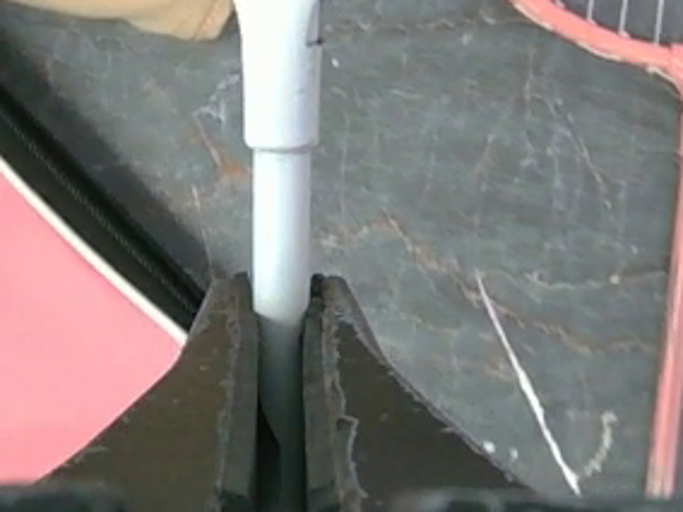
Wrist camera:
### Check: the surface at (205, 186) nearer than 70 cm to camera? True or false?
true

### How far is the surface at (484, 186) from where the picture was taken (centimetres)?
around 30.7 cm

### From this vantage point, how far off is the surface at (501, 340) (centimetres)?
around 30.7 cm

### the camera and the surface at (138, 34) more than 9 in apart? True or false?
true

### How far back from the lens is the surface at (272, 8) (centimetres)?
around 11.5 cm

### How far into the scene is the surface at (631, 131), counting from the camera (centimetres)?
around 30.2 cm

